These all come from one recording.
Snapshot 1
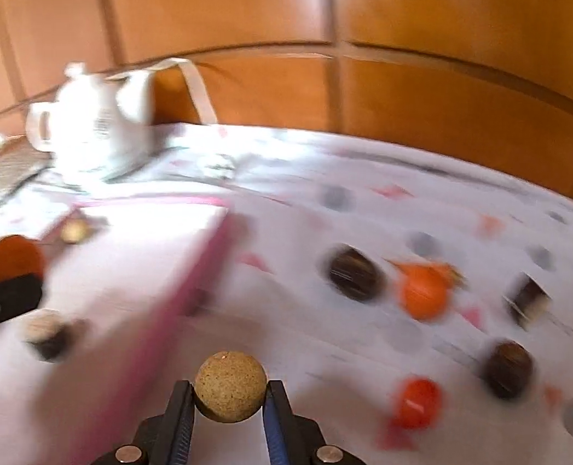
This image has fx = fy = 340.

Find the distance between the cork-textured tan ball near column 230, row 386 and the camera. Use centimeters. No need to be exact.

10 centimeters.

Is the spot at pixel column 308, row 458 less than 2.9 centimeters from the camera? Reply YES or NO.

NO

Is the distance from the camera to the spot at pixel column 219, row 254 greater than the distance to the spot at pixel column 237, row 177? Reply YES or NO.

NO

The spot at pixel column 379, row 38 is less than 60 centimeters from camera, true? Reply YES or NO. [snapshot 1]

YES

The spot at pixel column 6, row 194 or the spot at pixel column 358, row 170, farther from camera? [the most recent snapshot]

The spot at pixel column 6, row 194 is further away.

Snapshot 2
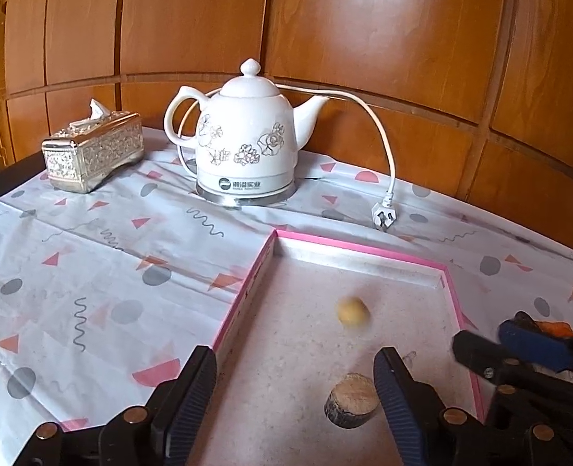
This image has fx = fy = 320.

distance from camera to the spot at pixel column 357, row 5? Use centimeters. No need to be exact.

Around 41 centimeters.

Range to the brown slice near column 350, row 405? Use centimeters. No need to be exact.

Estimated at 17 centimeters.

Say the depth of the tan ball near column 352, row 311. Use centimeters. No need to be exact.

27 centimeters or so.

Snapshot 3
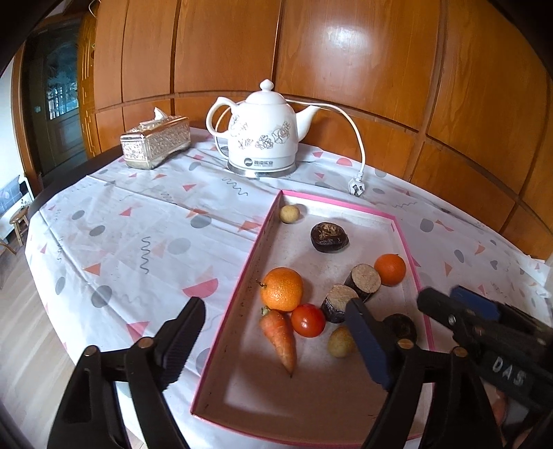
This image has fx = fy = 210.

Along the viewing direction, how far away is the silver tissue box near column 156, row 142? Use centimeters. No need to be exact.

Roughly 41 centimeters from the viewpoint.

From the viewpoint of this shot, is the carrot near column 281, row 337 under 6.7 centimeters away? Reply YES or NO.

NO

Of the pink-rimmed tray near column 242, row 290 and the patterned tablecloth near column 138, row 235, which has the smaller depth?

The pink-rimmed tray is closer.

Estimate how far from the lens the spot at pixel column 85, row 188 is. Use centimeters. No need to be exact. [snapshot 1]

That's 44 centimeters.

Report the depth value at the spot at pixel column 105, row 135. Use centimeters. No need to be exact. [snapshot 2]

It's about 46 centimeters away.

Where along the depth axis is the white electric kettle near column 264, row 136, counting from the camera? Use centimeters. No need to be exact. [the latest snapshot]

Roughly 35 centimeters.

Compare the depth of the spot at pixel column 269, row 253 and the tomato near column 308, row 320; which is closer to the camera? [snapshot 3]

Looks like the tomato near column 308, row 320.

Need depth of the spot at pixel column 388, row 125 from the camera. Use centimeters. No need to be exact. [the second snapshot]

Roughly 49 centimeters.

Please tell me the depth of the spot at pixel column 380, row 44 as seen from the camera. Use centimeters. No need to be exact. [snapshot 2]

About 43 centimeters.

